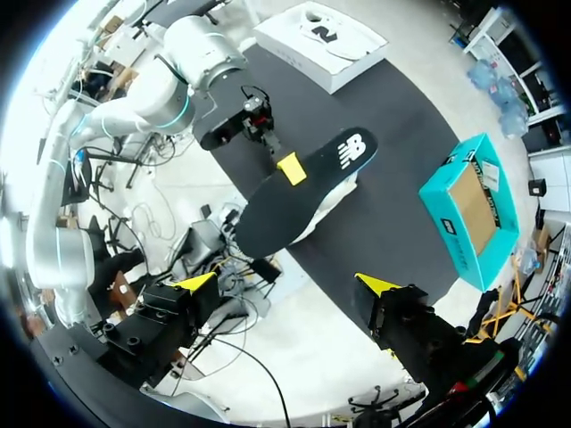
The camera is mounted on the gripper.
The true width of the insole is 3.1 inches.
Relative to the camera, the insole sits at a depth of 9.9 inches.
